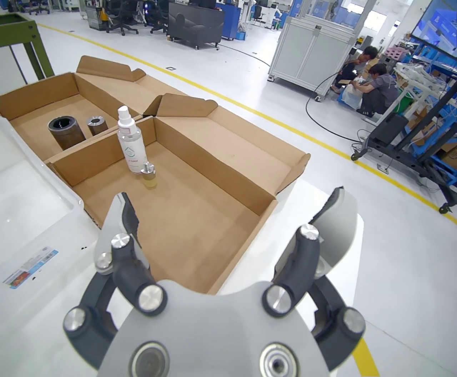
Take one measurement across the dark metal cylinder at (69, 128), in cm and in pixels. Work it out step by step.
Real size ≈ 5.2 cm
Opposite edges: (54, 137), (78, 124)
Apparent size = √((78 - 54)² + (137 - 124)²) = 27 px
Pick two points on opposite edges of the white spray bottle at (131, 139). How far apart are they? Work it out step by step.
Real size ≈ 4.0 cm
Opposite edges: (120, 143), (142, 136)
Apparent size = √((142 - 120)² + (143 - 136)²) = 23 px
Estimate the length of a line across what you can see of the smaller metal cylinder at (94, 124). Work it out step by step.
Real size ≈ 3.9 cm
Opposite edges: (88, 128), (105, 120)
Apparent size = √((105 - 88)² + (128 - 120)²) = 19 px
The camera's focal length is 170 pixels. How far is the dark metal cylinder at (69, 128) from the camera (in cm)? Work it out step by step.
Depth = focal length · real size / apparent size = 170 · 5.2 / 27 = 32.7 cm
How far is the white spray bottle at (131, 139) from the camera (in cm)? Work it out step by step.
Depth = focal length · real size / apparent size = 170 · 4.0 / 23 = 29.6 cm
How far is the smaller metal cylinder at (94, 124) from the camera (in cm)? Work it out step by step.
Depth = focal length · real size / apparent size = 170 · 3.9 / 19 = 34.9 cm
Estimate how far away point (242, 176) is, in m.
0.33
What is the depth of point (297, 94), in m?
2.50
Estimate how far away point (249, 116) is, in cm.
179.6
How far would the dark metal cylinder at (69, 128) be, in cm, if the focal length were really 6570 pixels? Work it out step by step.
Depth = focal length · real size / apparent size = 6570 · 5.2 / 27 = 1265.3 cm
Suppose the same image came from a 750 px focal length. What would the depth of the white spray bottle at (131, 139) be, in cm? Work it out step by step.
Depth = focal length · real size / apparent size = 750 · 4.0 / 23 = 130.4 cm
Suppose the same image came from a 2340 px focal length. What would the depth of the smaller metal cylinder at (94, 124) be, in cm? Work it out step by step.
Depth = focal length · real size / apparent size = 2340 · 3.9 / 19 = 480.3 cm
